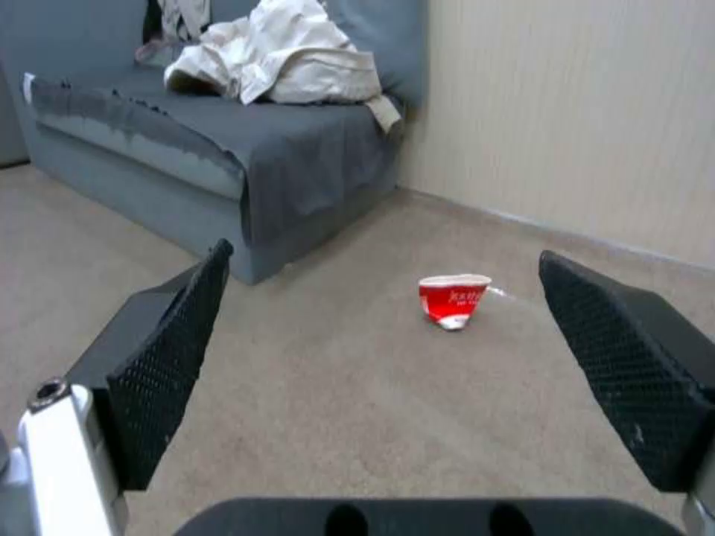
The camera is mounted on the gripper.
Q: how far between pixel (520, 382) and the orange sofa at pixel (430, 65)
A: This photo doesn't show any orange sofa.
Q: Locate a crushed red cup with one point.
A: (452, 299)
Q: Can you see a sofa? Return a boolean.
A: true
